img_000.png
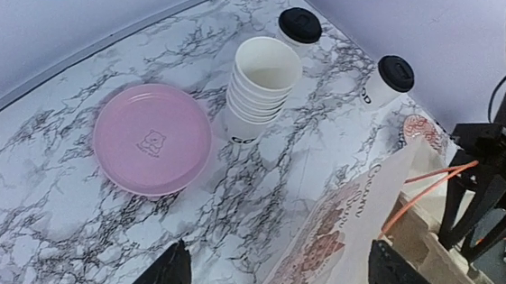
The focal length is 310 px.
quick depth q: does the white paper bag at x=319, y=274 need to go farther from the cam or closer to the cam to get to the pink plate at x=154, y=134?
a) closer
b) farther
b

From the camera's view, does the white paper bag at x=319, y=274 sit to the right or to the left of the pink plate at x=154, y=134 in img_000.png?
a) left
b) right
b

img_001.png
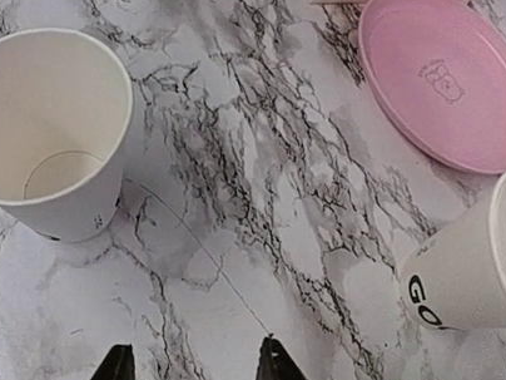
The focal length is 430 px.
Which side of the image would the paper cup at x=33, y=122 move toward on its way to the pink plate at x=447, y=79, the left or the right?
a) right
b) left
a

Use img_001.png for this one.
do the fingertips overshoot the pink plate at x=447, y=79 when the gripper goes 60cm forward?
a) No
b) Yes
b

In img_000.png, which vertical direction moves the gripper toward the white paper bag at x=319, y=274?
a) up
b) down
b

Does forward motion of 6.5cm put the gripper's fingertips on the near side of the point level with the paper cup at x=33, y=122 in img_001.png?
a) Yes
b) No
a

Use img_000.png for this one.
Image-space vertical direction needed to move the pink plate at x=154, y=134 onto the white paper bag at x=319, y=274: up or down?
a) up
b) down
b

